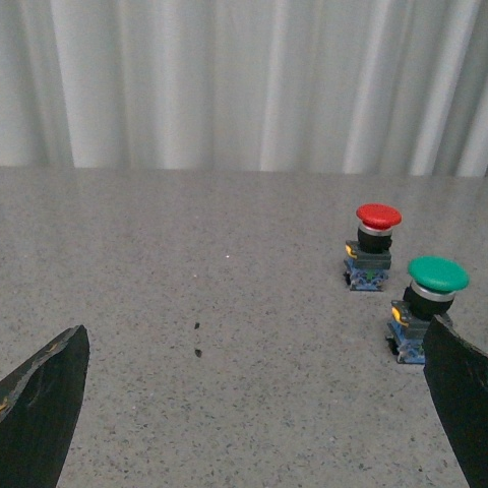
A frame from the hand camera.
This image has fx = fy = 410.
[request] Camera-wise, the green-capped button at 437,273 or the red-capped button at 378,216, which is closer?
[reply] the green-capped button
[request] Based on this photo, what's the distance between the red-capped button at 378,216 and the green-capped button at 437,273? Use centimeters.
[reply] 9.3 centimeters
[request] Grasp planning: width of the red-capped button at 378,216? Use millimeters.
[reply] 36 millimeters
